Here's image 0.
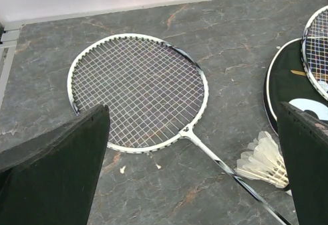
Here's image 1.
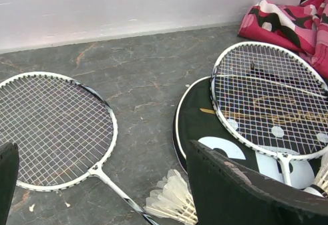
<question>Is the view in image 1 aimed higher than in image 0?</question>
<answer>yes</answer>
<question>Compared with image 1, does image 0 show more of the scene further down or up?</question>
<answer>down</answer>
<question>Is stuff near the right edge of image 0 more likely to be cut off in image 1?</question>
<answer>no</answer>
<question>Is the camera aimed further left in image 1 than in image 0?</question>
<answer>no</answer>
